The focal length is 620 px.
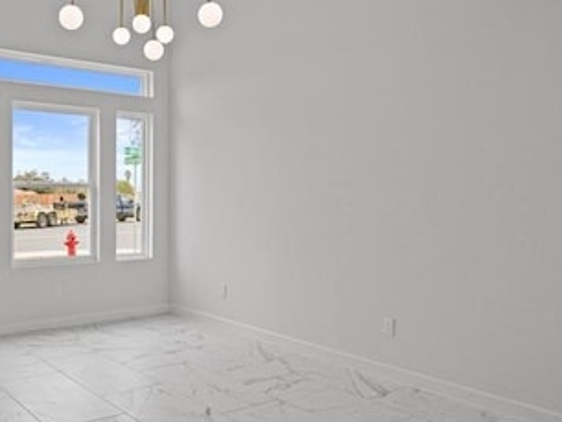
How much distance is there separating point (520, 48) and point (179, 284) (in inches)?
149

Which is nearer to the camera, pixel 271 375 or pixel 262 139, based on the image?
pixel 271 375

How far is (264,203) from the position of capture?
5.37 metres

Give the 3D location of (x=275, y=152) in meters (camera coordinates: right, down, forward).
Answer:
(-0.06, -0.49, 5.25)

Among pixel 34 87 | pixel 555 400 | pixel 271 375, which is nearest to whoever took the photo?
pixel 555 400

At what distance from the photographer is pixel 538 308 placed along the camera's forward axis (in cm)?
384

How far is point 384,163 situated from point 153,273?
280cm

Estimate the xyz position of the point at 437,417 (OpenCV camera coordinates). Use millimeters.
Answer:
(859, 1170, 3842)

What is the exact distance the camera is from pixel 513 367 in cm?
394

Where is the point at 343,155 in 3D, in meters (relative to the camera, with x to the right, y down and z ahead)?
(0.44, -0.41, 4.76)

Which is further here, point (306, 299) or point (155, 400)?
point (306, 299)

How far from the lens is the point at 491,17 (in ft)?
13.0

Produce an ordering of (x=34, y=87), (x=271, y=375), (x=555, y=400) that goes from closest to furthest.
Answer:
(x=555, y=400) < (x=271, y=375) < (x=34, y=87)

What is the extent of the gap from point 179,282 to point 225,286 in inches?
28.3

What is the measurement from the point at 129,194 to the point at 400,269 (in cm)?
291

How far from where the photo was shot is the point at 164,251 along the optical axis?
6323 millimetres

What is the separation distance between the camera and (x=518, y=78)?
3856 millimetres

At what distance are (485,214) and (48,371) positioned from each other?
3.02 meters

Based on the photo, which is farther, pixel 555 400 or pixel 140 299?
pixel 140 299

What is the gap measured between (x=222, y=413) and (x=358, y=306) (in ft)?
4.81

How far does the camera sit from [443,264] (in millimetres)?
4255

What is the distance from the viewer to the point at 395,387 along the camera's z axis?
14.3 feet

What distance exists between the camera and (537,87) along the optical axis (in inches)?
149
